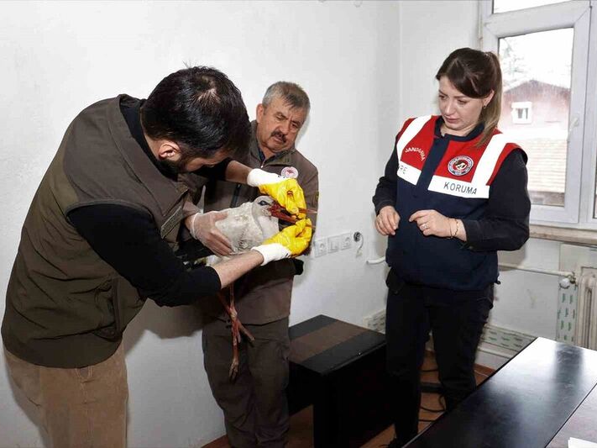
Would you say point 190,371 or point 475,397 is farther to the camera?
point 190,371

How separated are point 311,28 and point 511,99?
118 centimetres

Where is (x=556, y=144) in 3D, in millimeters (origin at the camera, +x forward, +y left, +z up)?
(2518, -1358, 416)

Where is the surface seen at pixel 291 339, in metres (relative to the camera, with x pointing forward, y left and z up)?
(2.26, 0.03, -0.54)

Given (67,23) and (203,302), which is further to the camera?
(203,302)

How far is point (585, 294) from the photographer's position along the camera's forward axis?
2360mm

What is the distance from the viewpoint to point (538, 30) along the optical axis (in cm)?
249

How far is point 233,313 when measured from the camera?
66.1 inches

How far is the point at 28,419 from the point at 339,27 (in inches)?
86.5

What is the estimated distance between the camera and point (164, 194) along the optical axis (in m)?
1.15

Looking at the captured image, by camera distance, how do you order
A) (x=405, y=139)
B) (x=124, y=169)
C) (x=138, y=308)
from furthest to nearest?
1. (x=405, y=139)
2. (x=138, y=308)
3. (x=124, y=169)

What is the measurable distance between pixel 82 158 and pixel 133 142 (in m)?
0.11

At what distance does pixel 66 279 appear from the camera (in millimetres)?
1166

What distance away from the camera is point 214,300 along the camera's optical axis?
6.11 ft

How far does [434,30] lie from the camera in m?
2.80

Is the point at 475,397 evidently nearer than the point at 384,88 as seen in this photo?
Yes

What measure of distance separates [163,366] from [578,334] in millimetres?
2005

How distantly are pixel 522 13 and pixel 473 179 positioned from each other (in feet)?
4.67

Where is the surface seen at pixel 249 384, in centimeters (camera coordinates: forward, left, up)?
(201, 20, -67)

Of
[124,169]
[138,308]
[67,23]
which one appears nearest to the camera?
[124,169]

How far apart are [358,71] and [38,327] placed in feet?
6.86

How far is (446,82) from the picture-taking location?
163 cm

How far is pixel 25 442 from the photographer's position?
1636 millimetres
